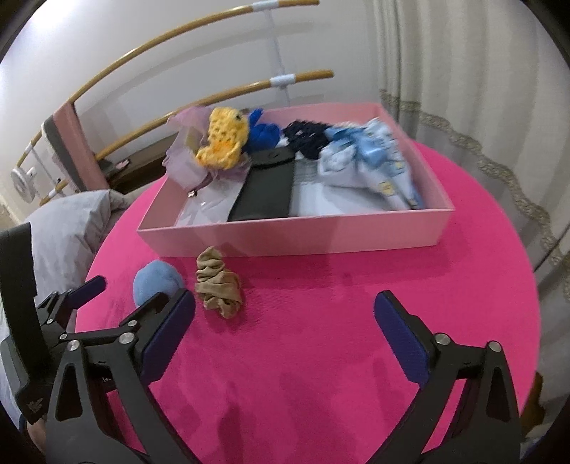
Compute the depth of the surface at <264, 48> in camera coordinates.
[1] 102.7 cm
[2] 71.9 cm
1
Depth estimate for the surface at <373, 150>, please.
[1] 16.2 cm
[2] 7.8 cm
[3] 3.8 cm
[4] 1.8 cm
1
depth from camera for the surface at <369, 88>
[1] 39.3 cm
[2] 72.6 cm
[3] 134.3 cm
3
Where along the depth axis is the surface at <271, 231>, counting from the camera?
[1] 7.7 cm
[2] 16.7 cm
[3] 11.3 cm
2
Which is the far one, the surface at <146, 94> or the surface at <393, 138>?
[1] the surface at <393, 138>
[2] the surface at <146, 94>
2
